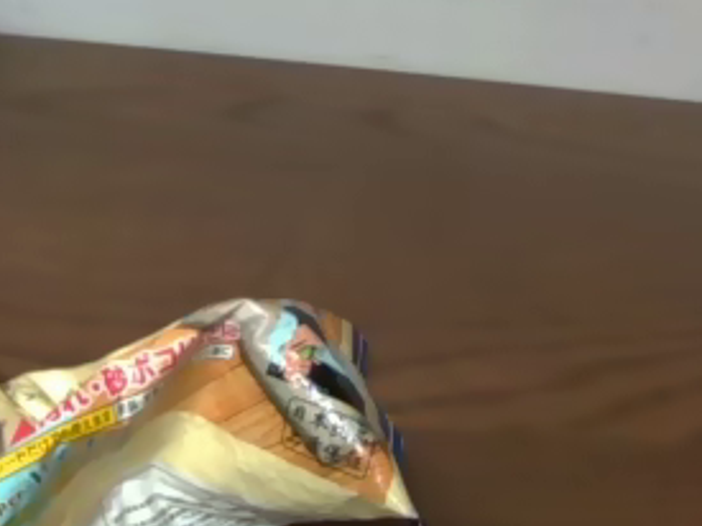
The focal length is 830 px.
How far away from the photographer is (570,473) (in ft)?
1.08

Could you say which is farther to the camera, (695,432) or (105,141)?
(105,141)

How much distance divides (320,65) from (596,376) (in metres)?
0.33

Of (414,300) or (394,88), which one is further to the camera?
(394,88)

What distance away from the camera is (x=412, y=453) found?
0.32m

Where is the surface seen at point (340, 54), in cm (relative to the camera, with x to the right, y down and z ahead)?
(-0.8, -15.6, 61.0)

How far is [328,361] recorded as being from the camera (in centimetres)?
24.9

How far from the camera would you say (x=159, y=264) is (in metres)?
0.39

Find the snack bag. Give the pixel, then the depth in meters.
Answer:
[128,443], 0.236 meters

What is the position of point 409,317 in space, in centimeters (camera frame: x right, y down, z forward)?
(2.6, 2.5, 39.0)

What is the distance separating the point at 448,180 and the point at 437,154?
0.104 feet

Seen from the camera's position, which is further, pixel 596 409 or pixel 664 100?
pixel 664 100

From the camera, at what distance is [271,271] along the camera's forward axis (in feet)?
1.31

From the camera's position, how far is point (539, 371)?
374 mm

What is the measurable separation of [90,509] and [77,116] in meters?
0.32

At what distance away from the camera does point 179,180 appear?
454 mm

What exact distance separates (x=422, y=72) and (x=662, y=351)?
30.6 cm

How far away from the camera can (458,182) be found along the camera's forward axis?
1.645 ft
